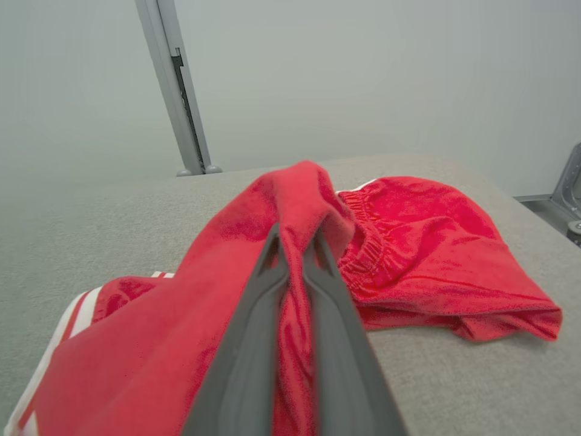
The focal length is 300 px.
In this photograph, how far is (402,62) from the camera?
630 millimetres

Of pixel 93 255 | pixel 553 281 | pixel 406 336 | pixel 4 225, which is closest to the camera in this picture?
pixel 406 336

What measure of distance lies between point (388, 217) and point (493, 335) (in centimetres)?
10.9

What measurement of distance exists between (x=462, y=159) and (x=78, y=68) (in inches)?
35.62

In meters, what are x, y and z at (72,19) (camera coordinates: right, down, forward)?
(-0.411, -0.375, 0.546)

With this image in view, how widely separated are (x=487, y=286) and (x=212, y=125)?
63.5 cm

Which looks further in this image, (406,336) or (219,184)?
(219,184)

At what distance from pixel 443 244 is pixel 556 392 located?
107mm

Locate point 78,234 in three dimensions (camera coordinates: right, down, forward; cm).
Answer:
(-22.6, 1.8, 31.8)

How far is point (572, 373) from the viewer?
0.175 meters

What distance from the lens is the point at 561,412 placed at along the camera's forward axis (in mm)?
160

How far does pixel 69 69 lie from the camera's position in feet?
1.932

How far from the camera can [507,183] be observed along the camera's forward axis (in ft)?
2.666

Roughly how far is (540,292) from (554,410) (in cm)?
6.7

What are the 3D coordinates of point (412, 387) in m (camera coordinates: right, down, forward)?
(0.073, 0.101, 0.176)

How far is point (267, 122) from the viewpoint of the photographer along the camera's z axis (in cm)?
68.6

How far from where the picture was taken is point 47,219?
1.158 feet

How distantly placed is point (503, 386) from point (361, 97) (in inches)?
24.39

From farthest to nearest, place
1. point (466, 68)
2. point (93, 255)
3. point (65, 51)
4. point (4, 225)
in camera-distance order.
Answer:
point (466, 68)
point (65, 51)
point (4, 225)
point (93, 255)

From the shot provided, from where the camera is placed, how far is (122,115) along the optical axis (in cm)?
64.5

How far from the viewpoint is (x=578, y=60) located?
25.20 inches

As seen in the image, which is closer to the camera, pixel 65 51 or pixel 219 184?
pixel 219 184

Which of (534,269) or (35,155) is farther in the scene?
(35,155)
